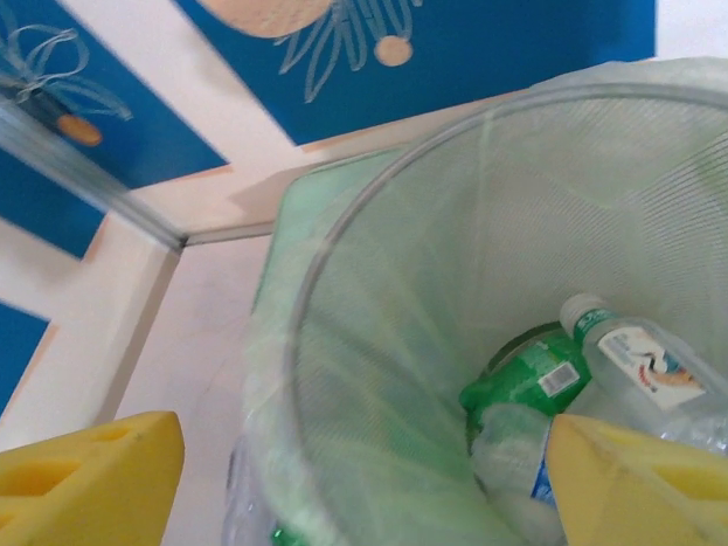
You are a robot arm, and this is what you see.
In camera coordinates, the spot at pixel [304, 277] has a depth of 27 cm.
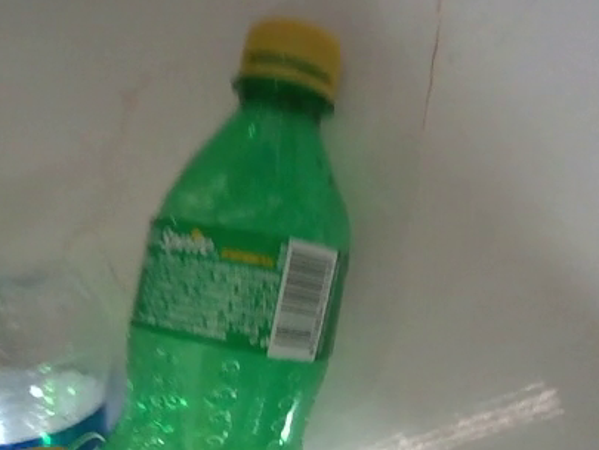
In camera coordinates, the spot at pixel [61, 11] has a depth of 21 cm.
